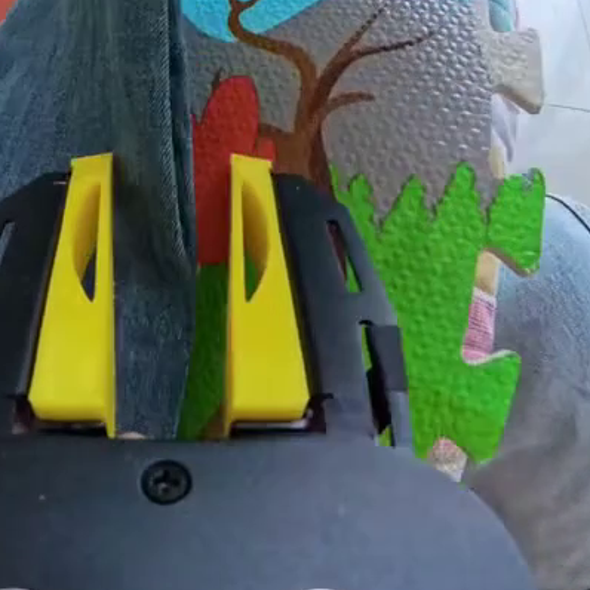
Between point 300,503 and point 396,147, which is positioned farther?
point 396,147

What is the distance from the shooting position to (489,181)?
0.197 metres

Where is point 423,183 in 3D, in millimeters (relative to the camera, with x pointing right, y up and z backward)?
(64, 50, -200)

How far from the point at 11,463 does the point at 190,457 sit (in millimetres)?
25

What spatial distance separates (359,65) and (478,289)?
0.436 feet

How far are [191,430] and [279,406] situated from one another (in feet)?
0.478

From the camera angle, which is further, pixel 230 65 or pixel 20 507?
pixel 230 65

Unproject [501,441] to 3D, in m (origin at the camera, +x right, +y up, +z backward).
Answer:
(0.097, -0.072, -0.188)

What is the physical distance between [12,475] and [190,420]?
0.519 ft

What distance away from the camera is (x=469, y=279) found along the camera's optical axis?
194 millimetres

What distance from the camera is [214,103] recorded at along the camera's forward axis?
0.222 metres

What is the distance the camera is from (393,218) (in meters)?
0.200

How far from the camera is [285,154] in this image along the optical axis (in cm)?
21.3

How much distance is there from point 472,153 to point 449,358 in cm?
9.7

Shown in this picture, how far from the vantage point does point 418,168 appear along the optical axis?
201mm

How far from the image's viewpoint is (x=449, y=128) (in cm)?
20.1

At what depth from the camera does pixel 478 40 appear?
203 millimetres

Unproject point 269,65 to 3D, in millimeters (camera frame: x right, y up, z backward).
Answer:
(-11, 131, -220)

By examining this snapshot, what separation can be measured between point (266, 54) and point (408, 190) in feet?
0.386

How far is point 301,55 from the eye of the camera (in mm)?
218

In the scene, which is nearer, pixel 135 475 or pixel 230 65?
pixel 135 475
